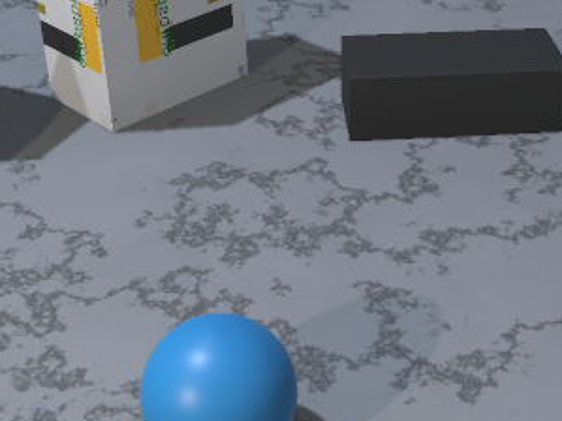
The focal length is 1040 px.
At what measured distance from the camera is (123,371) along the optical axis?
42.4 cm

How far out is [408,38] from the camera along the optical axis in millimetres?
587

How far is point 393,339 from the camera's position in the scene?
17.08 inches

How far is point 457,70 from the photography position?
551 millimetres

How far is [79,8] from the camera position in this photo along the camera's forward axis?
0.56m

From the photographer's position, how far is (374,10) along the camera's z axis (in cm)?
72.3

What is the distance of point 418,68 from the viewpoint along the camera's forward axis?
555mm

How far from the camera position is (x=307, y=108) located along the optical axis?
1.984ft

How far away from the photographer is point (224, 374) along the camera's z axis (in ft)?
1.14
